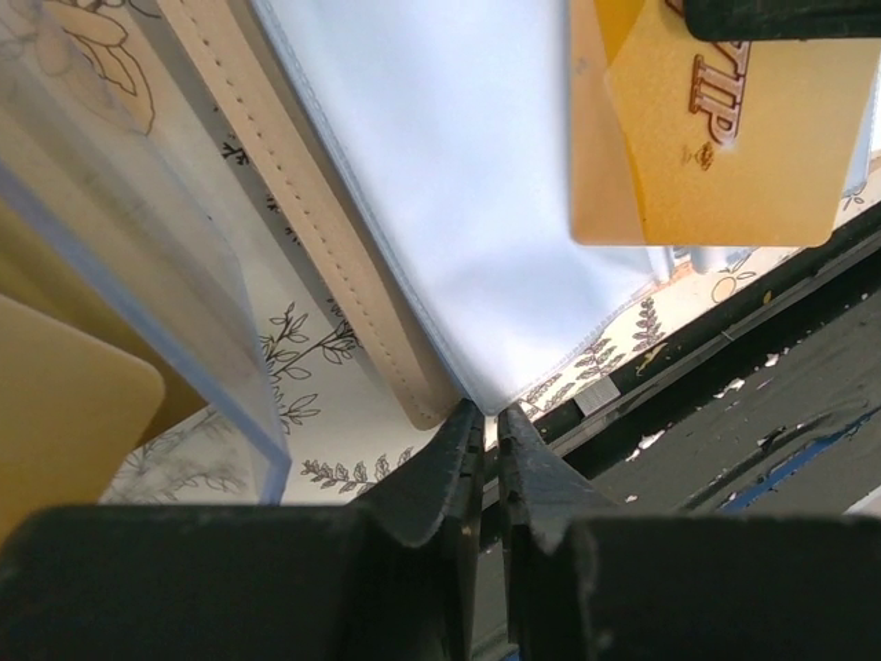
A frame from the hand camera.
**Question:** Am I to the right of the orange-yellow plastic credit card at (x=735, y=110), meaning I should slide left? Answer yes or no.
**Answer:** no

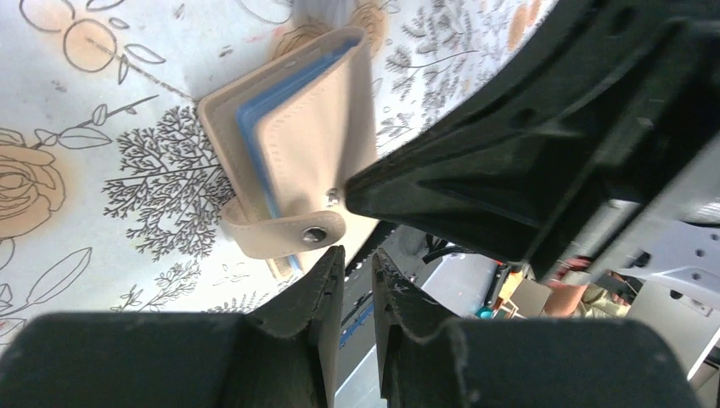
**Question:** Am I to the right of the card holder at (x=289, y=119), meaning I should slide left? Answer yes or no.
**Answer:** yes

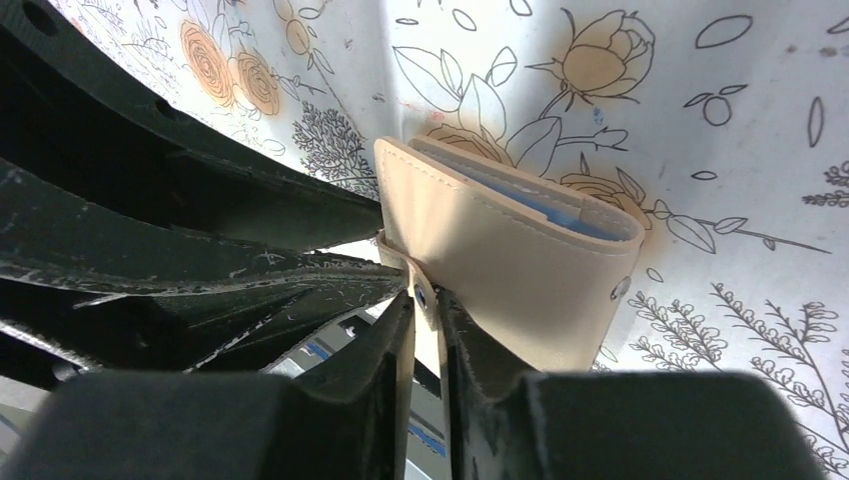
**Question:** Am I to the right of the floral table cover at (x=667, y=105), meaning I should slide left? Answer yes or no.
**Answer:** no

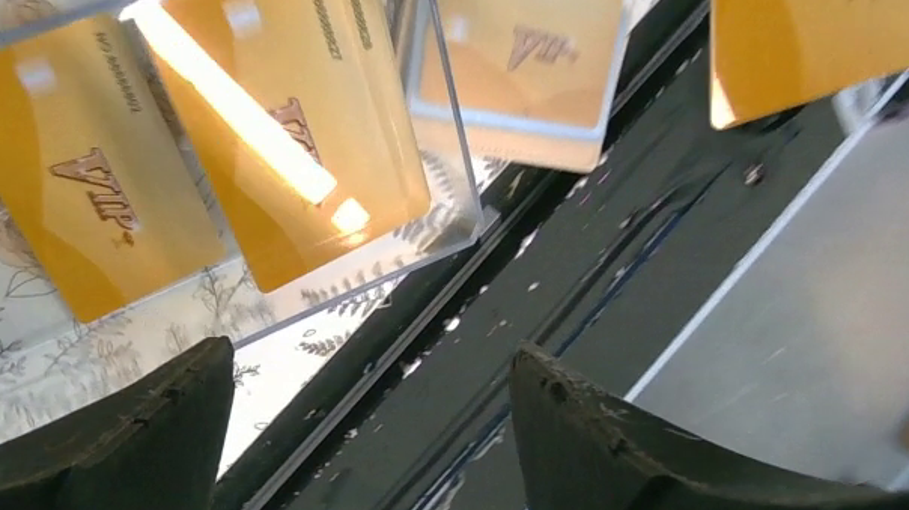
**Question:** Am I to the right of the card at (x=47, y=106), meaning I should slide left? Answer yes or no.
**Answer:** yes

